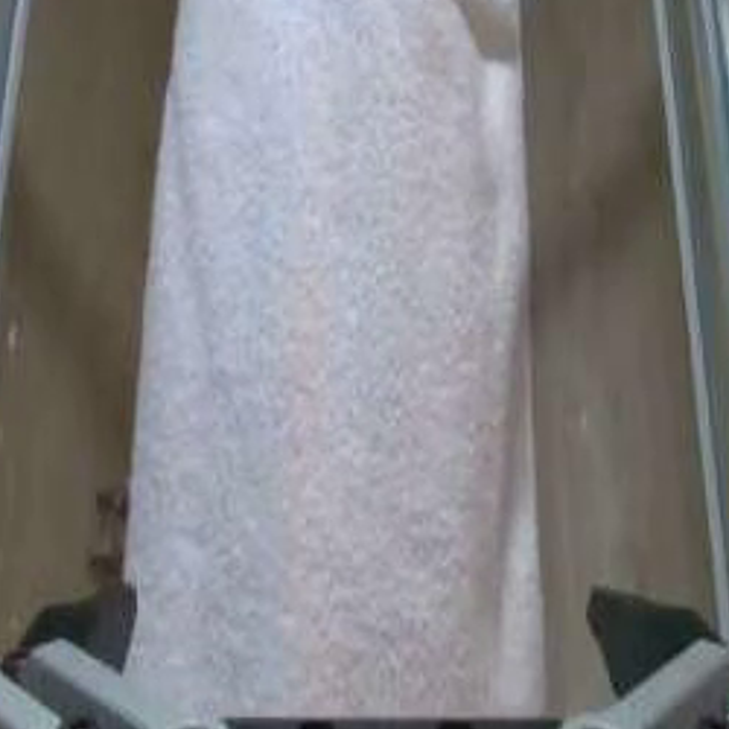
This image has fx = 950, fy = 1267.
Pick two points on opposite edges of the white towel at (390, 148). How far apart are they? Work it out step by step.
True size ≈ 17.4 cm
Opposite edges: (160, 156), (522, 145)
Apparent size = √((522 - 160)² + (156 - 145)²) = 362 px
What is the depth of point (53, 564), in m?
1.169
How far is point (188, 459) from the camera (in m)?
0.397
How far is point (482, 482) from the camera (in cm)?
39.0
